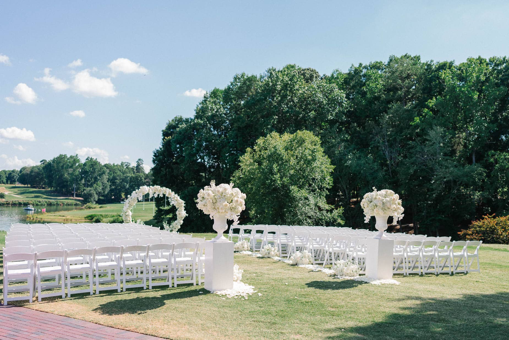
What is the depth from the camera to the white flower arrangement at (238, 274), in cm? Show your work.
Edge pixels: (237, 264), (236, 281)
Real span across the view ≈ 35.2 cm
Span in pixels = √((237 - 236)² + (281 - 264)²) = 17 px
Focal length ≈ 370 px
Depth = focal length · real span / span in pixels = 370 · 35.2 / 17 = 766.1 cm
